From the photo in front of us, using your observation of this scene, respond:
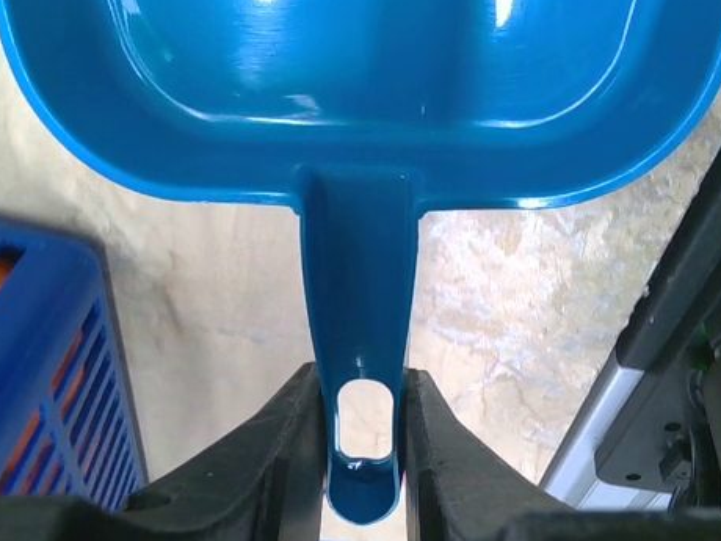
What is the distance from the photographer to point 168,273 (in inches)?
8.65

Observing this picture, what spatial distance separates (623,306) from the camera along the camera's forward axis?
7.64 inches

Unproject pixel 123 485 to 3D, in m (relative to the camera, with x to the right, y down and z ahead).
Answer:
(-0.108, 0.098, 0.285)

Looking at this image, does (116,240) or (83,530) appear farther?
(116,240)

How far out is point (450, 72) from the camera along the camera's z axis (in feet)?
0.380

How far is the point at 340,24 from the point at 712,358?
0.148 m

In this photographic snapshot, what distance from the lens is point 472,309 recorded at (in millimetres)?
207

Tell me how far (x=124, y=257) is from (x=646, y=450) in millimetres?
214

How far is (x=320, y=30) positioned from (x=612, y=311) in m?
0.135

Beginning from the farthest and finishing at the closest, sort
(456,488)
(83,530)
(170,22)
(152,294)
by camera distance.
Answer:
(152,294) → (170,22) → (456,488) → (83,530)

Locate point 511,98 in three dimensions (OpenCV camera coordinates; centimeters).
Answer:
(2.9, -3.3, 11.6)

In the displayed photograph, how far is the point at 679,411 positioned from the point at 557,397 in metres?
0.045

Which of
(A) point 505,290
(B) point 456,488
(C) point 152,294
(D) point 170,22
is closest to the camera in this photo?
(B) point 456,488

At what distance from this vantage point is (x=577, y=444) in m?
0.250

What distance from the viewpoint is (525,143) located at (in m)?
0.115

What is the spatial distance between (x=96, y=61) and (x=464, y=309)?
0.136 m

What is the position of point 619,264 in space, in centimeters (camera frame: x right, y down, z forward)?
(7.9, -0.2, 18.1)

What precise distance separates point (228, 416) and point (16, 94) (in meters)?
0.164

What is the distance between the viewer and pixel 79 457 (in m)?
0.219

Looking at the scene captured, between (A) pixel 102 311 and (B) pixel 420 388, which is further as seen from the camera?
(A) pixel 102 311

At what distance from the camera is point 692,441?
0.748 ft

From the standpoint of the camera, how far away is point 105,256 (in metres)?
0.219

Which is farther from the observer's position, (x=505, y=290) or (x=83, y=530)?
(x=505, y=290)
